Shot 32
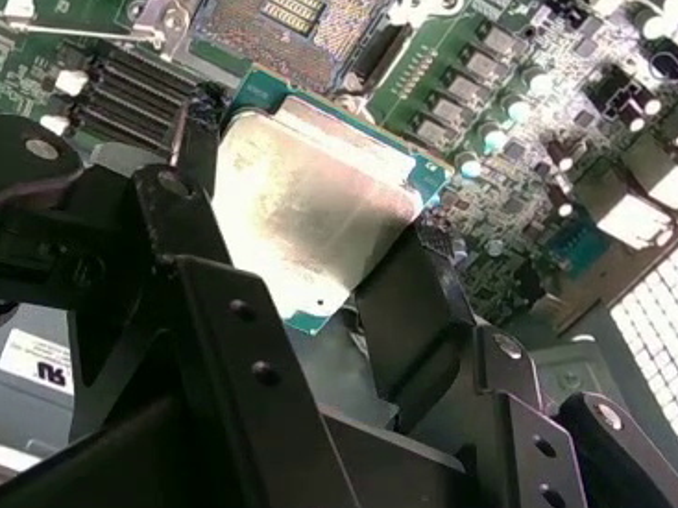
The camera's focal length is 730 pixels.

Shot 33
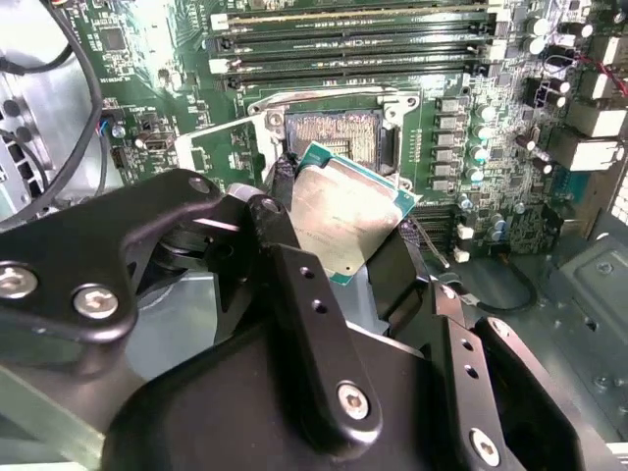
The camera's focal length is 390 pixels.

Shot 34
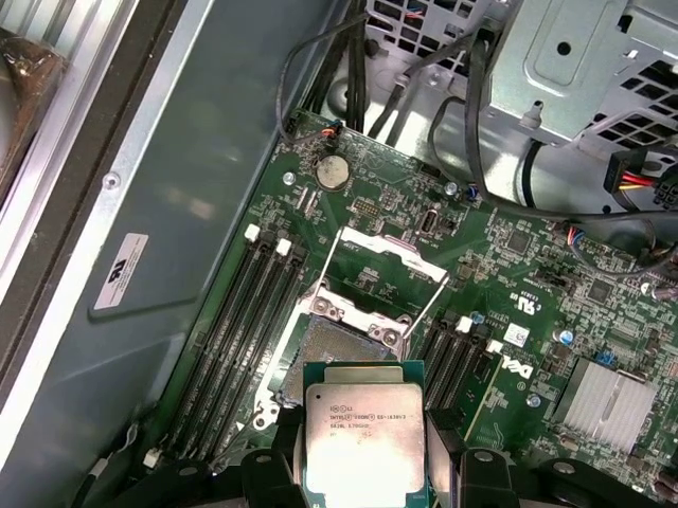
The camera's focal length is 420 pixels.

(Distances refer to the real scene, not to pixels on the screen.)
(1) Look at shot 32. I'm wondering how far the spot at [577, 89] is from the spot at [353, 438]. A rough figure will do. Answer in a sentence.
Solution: distance from the spot at [353, 438] to the spot at [577, 89] is roughly 9 inches
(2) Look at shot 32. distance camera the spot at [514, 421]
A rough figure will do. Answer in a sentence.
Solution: The estimated depth of the spot at [514, 421] from the camera is 4 inches.
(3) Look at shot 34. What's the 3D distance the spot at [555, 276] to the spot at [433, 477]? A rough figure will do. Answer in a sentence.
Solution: The 3D distance between the spot at [555, 276] and the spot at [433, 477] comes to 7 inches.
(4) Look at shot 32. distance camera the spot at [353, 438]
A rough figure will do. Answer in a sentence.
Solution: From the look of it, the spot at [353, 438] is 4 inches from the camera.
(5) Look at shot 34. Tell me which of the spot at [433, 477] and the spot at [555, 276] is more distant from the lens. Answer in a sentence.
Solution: Of the spot at [433, 477] and the spot at [555, 276], the more distant from the viewpoint is the spot at [555, 276].
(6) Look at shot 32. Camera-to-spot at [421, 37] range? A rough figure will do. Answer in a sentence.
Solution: The spot at [421, 37] sits 10 inches from the camera.
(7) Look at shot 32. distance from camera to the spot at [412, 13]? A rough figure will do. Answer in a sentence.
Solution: The spot at [412, 13] lies at roughly 10 inches from the camera.
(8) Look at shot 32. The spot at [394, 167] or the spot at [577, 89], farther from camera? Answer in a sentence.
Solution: Comparing how far the spot at [394, 167] and the spot at [577, 89] are from the camera, the farther is the spot at [577, 89].
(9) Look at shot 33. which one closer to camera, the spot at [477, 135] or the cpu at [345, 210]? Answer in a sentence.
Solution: Between the spot at [477, 135] and the cpu at [345, 210], the one closer to the camera is the cpu at [345, 210].
